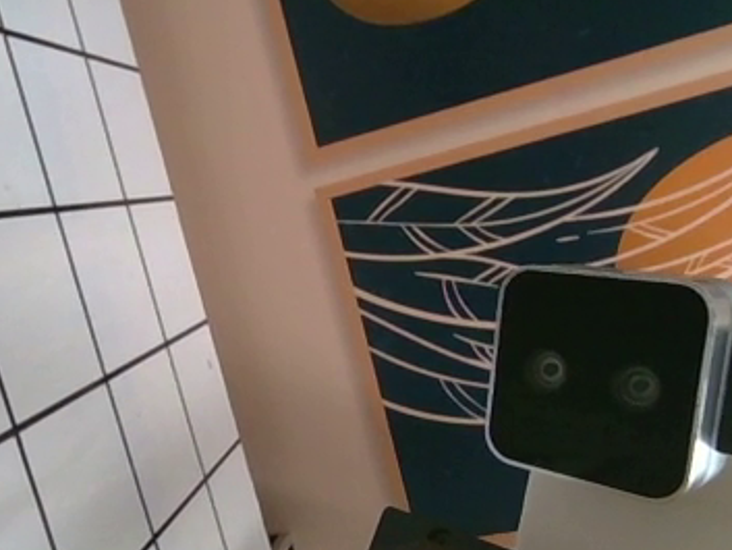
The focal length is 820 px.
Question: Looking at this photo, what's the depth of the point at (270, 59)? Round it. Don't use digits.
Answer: Sixty-eight centimetres

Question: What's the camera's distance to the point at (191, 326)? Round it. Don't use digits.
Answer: Sixty-one centimetres

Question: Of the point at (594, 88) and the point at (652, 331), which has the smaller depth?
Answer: The point at (652, 331)

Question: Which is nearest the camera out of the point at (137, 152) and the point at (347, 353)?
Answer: The point at (137, 152)

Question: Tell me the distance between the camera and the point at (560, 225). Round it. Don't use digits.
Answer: Sixty-six centimetres

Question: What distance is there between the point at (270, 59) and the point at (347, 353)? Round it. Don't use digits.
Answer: Twenty-five centimetres

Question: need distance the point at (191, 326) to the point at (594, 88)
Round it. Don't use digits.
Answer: Thirty-five centimetres

